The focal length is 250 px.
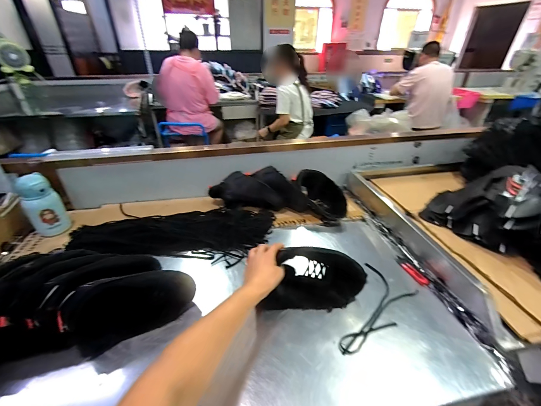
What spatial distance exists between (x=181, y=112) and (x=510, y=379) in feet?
6.681

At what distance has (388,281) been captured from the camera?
1.916ft

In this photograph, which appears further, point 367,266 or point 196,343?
point 367,266

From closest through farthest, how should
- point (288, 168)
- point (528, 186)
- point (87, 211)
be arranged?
point (528, 186) < point (87, 211) < point (288, 168)

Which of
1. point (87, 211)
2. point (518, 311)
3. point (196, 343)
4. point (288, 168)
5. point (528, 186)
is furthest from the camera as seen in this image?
point (288, 168)

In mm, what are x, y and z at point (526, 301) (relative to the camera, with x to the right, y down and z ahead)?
(524, 203, 516)

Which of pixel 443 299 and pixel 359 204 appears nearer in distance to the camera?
pixel 443 299

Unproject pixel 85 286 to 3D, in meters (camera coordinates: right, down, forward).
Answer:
(-0.316, 0.143, 0.430)

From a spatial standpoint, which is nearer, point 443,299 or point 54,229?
point 443,299

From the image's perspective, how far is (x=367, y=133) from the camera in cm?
200.7

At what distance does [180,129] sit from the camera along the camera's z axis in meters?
1.923

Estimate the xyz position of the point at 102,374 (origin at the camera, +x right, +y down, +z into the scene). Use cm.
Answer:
(-29.4, 30.1, 44.1)

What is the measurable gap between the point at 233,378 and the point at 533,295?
0.630 metres

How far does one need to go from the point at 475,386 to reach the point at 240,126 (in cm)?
230.4

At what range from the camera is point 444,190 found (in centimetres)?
84.7

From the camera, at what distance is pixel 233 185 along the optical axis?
772mm

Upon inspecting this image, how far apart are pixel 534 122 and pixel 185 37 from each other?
6.730 ft

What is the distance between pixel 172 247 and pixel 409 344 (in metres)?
0.574

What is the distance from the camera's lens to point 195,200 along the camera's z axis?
33.63 inches

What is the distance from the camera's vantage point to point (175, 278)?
494 mm

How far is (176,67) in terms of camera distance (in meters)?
1.824

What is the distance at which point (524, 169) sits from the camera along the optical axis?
67.4 cm

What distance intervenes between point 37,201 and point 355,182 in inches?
36.43
